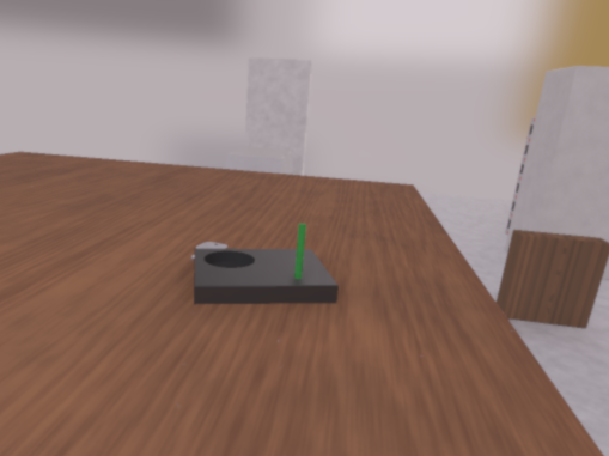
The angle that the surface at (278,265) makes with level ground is 0 degrees.
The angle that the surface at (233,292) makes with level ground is 89 degrees.
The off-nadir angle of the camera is 75 degrees.
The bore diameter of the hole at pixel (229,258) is 3 cm.
